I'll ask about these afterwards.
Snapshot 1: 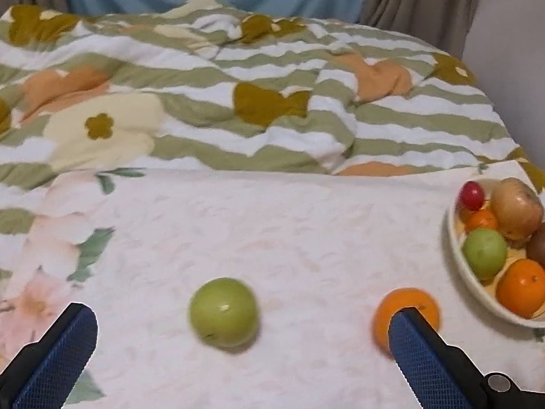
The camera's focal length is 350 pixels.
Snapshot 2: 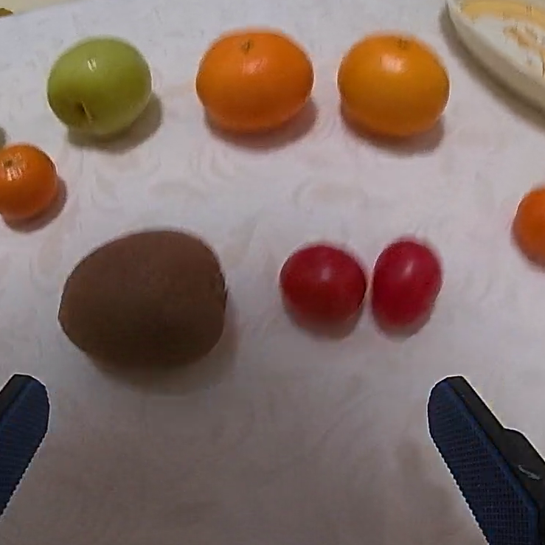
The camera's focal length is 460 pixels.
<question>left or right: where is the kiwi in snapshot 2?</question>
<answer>left</answer>
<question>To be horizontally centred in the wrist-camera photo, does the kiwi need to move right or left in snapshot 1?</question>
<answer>left</answer>
